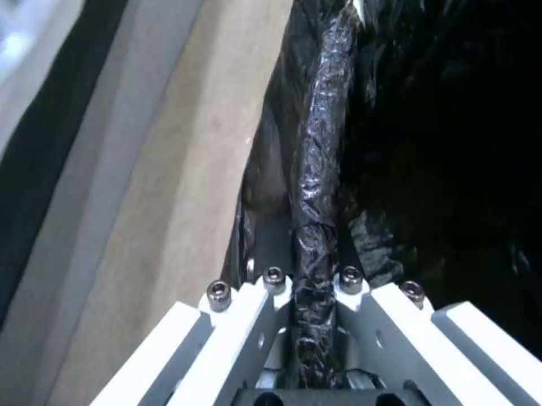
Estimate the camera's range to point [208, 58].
The estimated depth of point [208, 58] from the camera is 0.643 meters.
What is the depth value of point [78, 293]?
The camera sees point [78, 293] at a depth of 0.456 meters.
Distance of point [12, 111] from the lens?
The distance between the camera and point [12, 111] comes out to 0.239 meters.
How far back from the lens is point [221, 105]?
The depth at point [221, 105] is 0.591 meters.
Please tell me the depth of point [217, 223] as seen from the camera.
From the viewpoint of this photo, point [217, 223] is 0.500 meters away.
